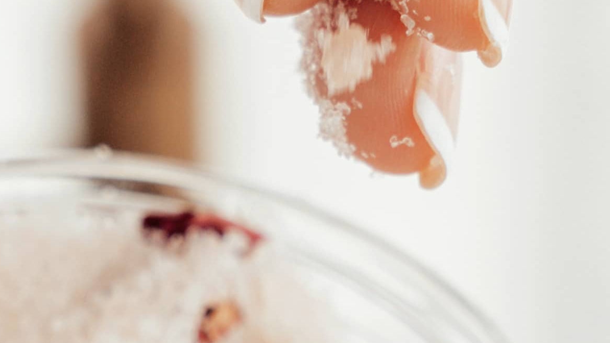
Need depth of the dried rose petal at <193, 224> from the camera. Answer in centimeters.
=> The camera is 21.0cm from the dried rose petal at <193, 224>.
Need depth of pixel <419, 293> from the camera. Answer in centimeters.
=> The camera is 22.0cm from pixel <419, 293>.
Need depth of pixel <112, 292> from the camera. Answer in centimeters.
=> The camera is 20.5cm from pixel <112, 292>.
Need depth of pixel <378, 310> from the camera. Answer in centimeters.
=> The camera is 22.3cm from pixel <378, 310>.
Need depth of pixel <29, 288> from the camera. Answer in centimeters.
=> The camera is 20.7cm from pixel <29, 288>.
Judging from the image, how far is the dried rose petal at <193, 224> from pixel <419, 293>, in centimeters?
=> About 2.5cm apart.
